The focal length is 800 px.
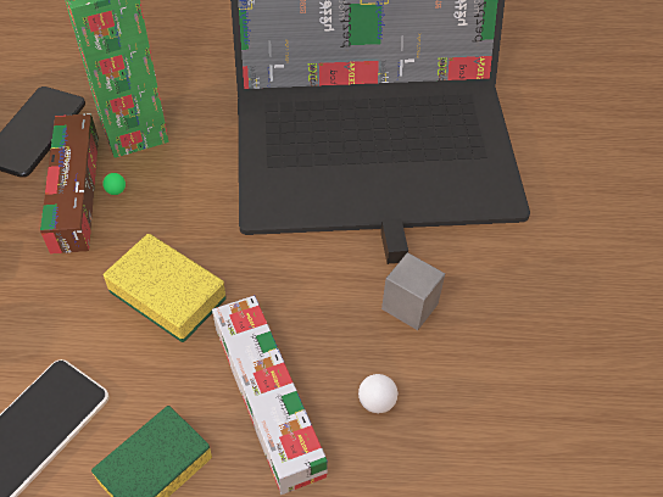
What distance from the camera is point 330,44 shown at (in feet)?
3.29

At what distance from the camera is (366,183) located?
939mm

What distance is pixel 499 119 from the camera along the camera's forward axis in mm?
1007

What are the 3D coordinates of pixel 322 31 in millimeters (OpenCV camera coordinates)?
(-12, -266, 992)

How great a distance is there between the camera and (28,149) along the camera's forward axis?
0.97m

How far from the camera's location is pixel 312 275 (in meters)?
0.87

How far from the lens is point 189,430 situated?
28.51 inches

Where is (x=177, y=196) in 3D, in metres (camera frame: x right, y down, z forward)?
(-0.182, -0.061, 0.936)

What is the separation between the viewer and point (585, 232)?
0.92m

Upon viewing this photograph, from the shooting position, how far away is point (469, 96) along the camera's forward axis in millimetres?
1031

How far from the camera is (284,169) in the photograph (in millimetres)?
949

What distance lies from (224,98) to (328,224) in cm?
25.8

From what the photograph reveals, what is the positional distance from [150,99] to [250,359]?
353 millimetres

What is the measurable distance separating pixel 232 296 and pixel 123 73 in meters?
0.28

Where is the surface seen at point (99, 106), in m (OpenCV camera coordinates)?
(-0.265, -0.162, 0.909)

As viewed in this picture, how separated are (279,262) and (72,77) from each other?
16.40 inches
